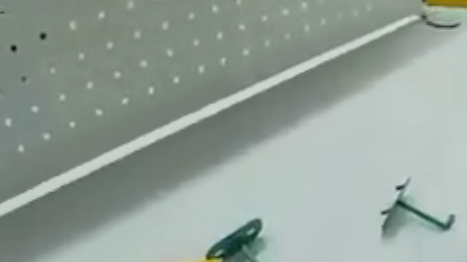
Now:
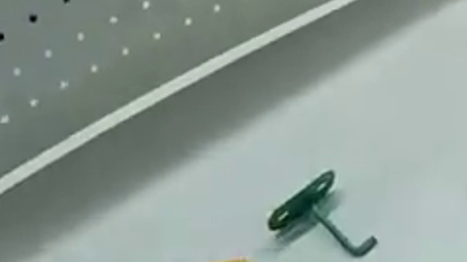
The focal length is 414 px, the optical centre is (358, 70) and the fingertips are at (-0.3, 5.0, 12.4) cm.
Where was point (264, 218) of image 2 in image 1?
[204, 252]
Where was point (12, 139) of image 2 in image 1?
[0, 178]
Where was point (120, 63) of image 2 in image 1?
[93, 122]
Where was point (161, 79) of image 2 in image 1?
[125, 138]
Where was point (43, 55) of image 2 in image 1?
[30, 110]
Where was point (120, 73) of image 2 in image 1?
[92, 130]
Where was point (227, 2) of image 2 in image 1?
[185, 75]
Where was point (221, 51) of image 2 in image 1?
[176, 118]
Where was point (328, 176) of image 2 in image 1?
[256, 223]
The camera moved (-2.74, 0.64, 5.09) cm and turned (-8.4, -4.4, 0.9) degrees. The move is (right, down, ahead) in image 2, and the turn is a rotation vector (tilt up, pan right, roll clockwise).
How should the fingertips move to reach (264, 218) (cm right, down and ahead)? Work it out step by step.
Same point in image 1: (204, 252)
Lens distortion: too large to triangulate
Depth: about 20.6 cm
Right of the camera: about -4.9 cm
Down from the camera: about 7.8 cm
From the fingertips = (right, down, depth) - fingertips = (-4.9, 7.8, 20.6) - (-0.3, 5.0, 12.4) = (-4.6, 2.8, 8.2) cm
Is that point where the fingertips would close? no
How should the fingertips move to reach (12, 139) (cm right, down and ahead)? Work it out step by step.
Same point in image 1: (0, 178)
Lens distortion: too large to triangulate
Depth: about 20.9 cm
Right of the camera: about -23.9 cm
Down from the camera: about 4.8 cm
From the fingertips = (right, down, depth) - fingertips = (-23.9, 4.8, 20.9) - (-0.3, 5.0, 12.4) = (-23.6, -0.2, 8.5) cm
Is that point where the fingertips would close? no
